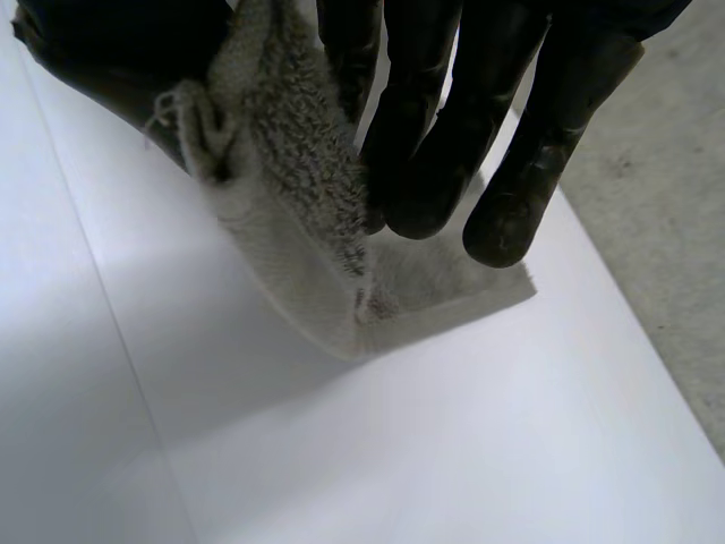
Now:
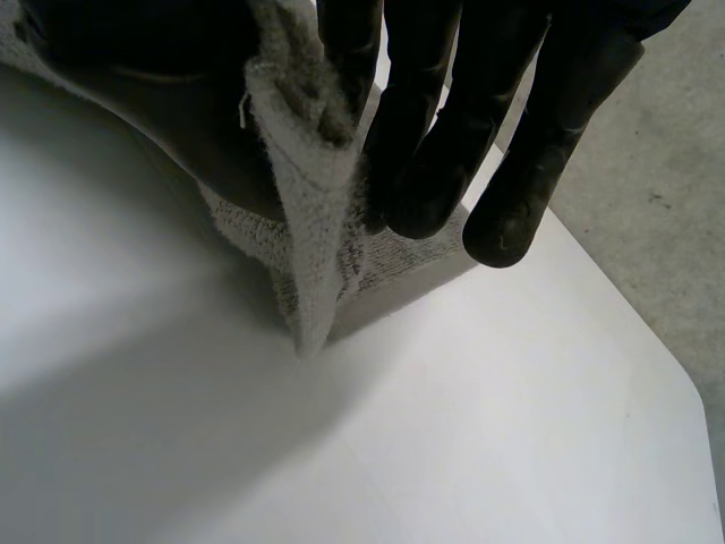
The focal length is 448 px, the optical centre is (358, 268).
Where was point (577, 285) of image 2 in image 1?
[632, 401]
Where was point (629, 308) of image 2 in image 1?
[695, 429]
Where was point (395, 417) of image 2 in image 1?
out of view
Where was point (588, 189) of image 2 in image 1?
[672, 281]
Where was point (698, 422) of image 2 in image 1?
out of view
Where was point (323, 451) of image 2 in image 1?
out of view
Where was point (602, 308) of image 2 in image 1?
[658, 433]
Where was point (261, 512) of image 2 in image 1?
out of view
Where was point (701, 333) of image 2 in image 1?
out of view
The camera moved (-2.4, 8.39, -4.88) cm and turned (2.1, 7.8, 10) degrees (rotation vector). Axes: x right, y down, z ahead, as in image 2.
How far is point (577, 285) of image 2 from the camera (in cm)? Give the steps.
Same point in image 1: (632, 401)
Lens distortion: small
With the camera's turn undone = (632, 401) rotated by (-2.1, -7.8, -10) degrees = (575, 367)
Shift in y = 367 - 285 = 82 px
Pixels from centre = 367 - 268 = 99 px
Depth = (focal length * move down - pixels from centre * move ahead) / shift = (448 * 8.39 - 99 * (-4.88)) / 82 = (3758.72 - (-483.12)) / 82 = 4241.84 / 82 = 51.7 cm
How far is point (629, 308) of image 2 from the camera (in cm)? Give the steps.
Same point in image 1: (695, 429)
Lens distortion: small
With the camera's turn undone = (695, 429) rotated by (-2.1, -7.8, -10) degrees = (633, 381)
Shift in y = 381 - 308 = 73 px
Pixels from centre = 381 - 268 = 113 px
Depth = (focal length * move down - pixels from centre * move ahead) / shift = (448 * 8.39 - 113 * (-4.88)) / 73 = (3758.72 - (-551.44)) / 73 = 4310.16 / 73 = 59.0 cm
